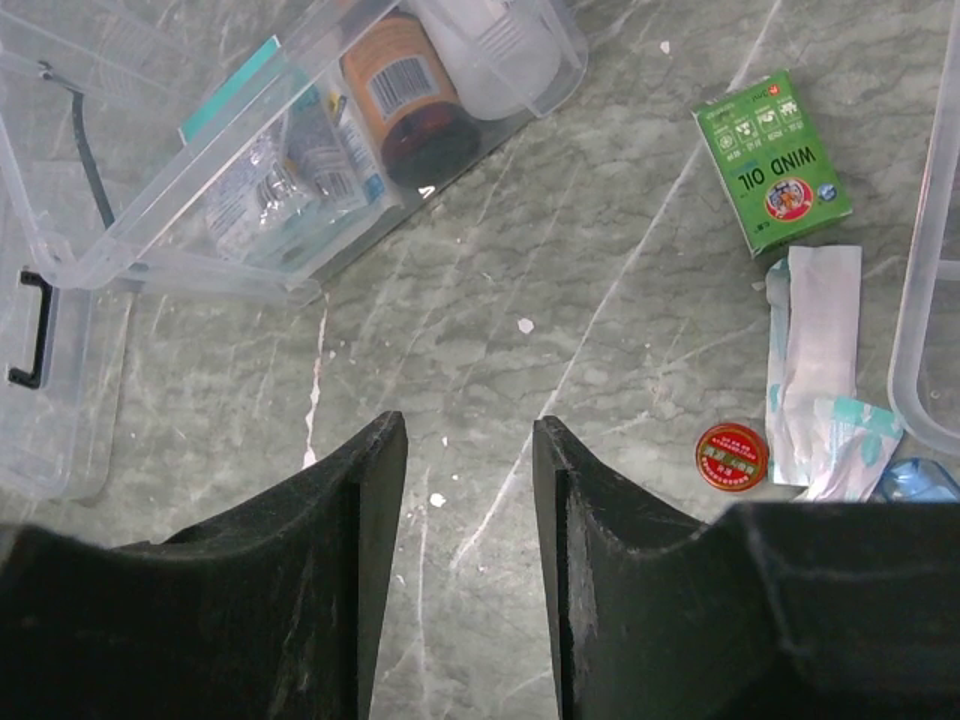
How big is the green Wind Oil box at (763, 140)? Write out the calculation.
Real size ≈ 5.7 cm
Opposite edges: (742, 90), (803, 234)
Size in pixels = √((803 − 742)² + (234 − 90)²) = 156 px
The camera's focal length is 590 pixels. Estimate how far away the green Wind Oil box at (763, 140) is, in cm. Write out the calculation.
Distance = focal length × real size ÷ size in pixels = 590 × 5.7 ÷ 156 = 21.6 cm
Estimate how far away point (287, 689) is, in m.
0.069
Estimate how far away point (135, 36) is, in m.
0.325
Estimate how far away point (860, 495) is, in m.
0.200
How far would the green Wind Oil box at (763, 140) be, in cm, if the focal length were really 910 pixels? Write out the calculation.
Distance = focal length × real size ÷ size in pixels = 910 × 5.7 ÷ 156 = 33.2 cm
